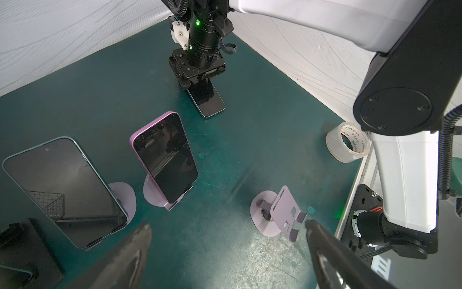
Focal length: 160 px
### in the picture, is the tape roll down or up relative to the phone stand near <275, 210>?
Up

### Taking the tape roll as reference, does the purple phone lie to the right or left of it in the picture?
Left

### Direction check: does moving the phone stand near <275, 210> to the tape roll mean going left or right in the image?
Right

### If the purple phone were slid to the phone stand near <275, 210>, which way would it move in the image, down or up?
Down

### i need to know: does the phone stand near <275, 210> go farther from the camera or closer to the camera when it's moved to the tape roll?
Farther

